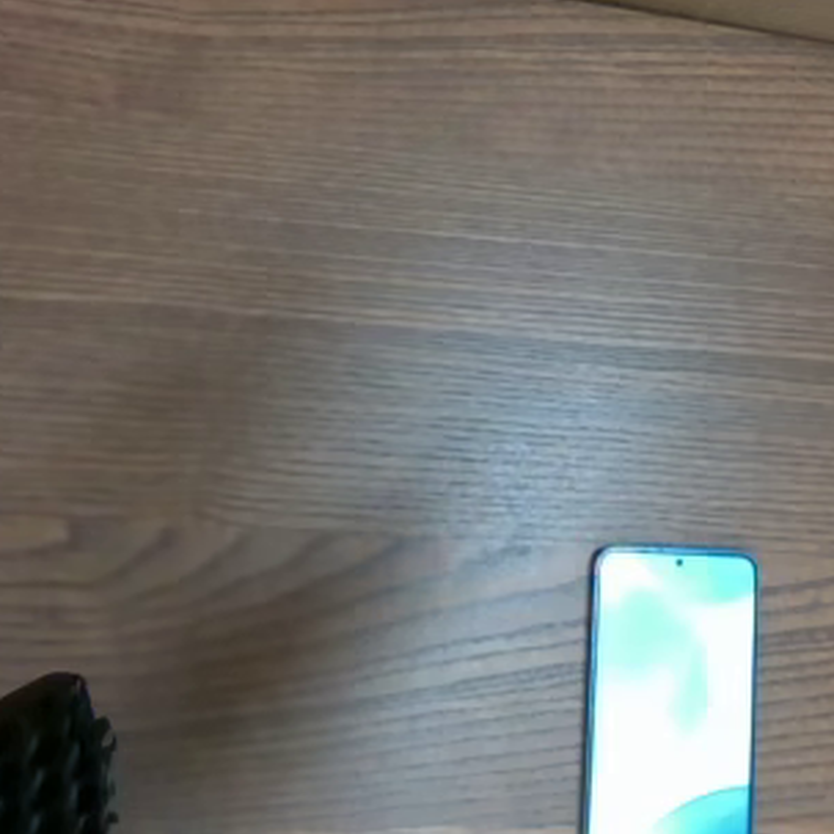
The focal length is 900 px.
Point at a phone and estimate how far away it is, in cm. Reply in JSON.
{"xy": [675, 593], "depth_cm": 39.3}
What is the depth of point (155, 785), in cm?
35.1
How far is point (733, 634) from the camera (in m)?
0.396
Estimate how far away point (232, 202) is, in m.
0.380
